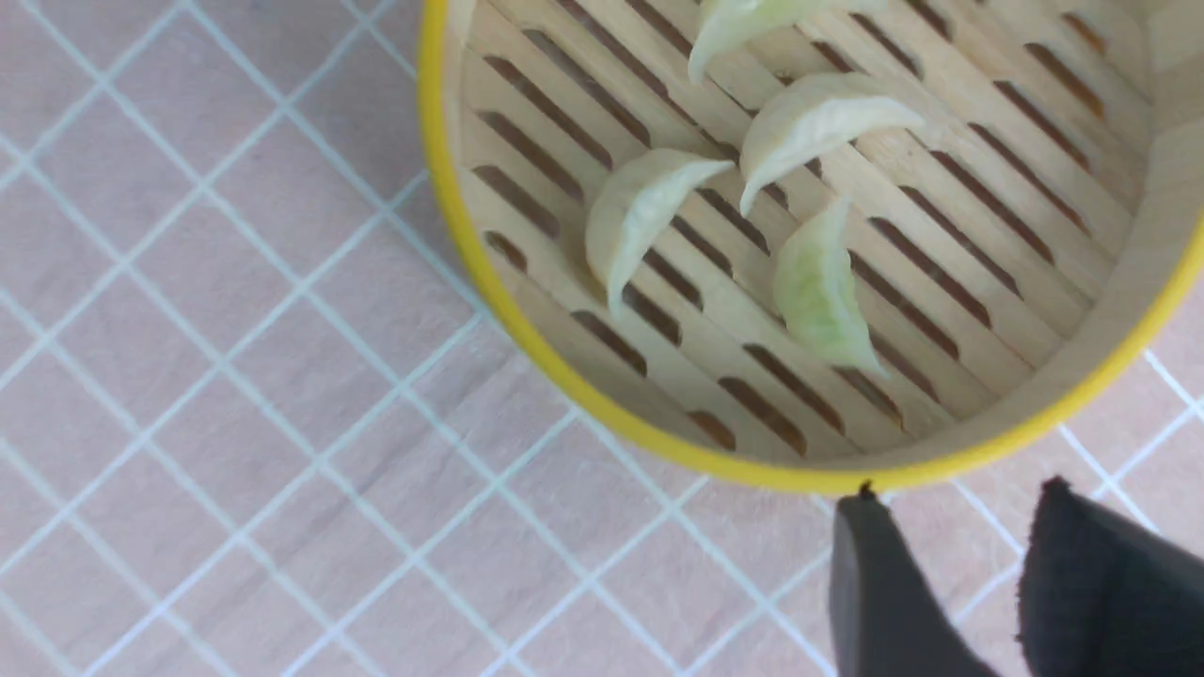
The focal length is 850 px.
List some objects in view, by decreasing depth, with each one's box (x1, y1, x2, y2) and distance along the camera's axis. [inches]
1. bamboo steamer basket: [419, 0, 1204, 493]; 10.4 in
2. white dumpling: [740, 73, 925, 215]; 10.2 in
3. white dumpling: [586, 149, 735, 317]; 10.1 in

